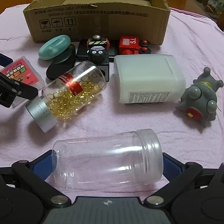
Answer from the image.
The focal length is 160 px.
Of the red train @ 130,45 and point 207,117, the one farther from the camera is the red train @ 130,45.
Of point 103,1 and point 32,103, the one farther from the camera is point 103,1.
Of point 180,63 and point 109,149, the one farther from the camera is point 180,63.
Of point 165,62 and point 36,115, the one farther from the camera is point 165,62.
